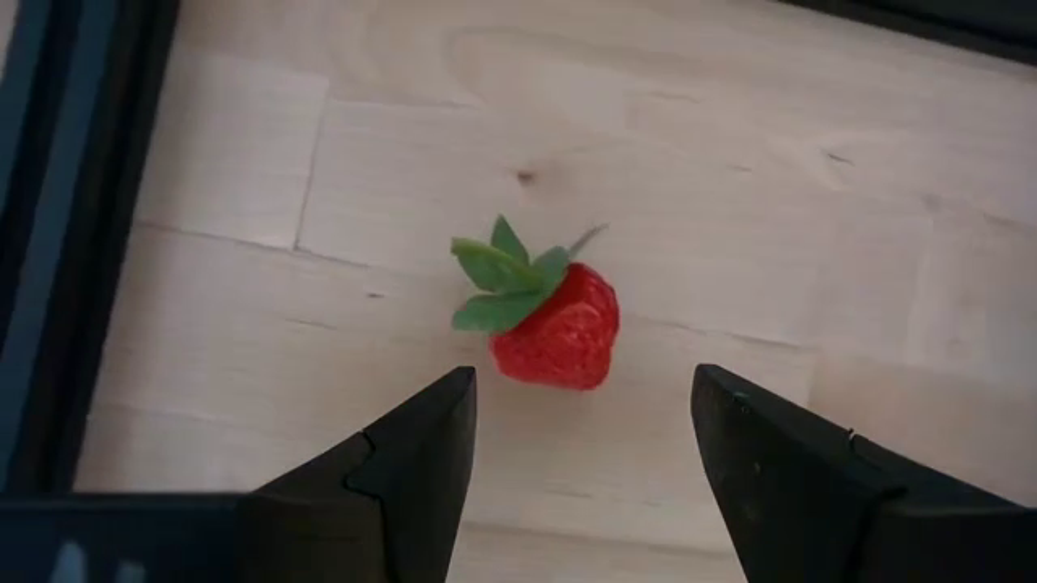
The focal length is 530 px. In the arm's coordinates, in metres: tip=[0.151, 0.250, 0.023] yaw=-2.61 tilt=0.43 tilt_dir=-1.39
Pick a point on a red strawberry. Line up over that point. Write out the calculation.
Red strawberry: pixel (551, 326)
Spot straight below the gripper: (563, 383)
Error right in the picture ≈ -0.003 m
Error up in the picture ≈ 0.012 m
Picture right, in the arm's axes = (cos(yaw), sin(yaw)) = (cos(-2.61), sin(-2.61)) = (-0.862, -0.507)
Picture up, in the arm's axes = (-sin(yaw), cos(yaw)) = (0.507, -0.862)
Move = error right × picture right + error up × picture up = -0.003 × (-0.862, -0.507) + 0.012 × (0.507, -0.862) = (0.009, -0.009) m
Goal = tip + move = (0.151, 0.250) + (0.009, -0.009) = (0.160, 0.241) m
Length of the move = √(0.009² + (-0.009)²) = 0.013 m
Lined up to begin with (within 0.02 m)? 0.013 < 0.02, so yes
